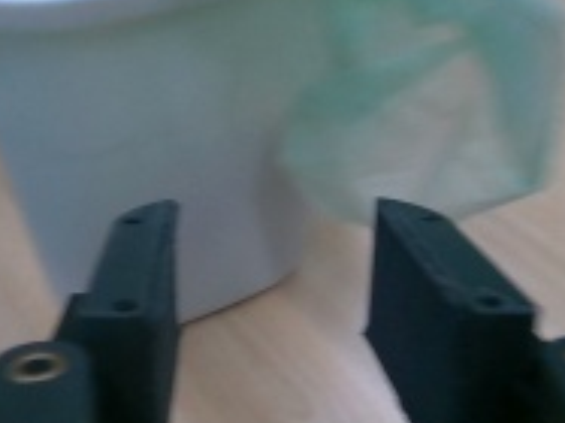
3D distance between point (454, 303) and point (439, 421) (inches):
0.6
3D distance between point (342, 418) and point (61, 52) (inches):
6.4
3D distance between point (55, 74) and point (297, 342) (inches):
5.9
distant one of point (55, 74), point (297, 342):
point (297, 342)
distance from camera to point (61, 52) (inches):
5.7
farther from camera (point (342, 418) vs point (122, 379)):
point (342, 418)
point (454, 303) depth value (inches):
2.9
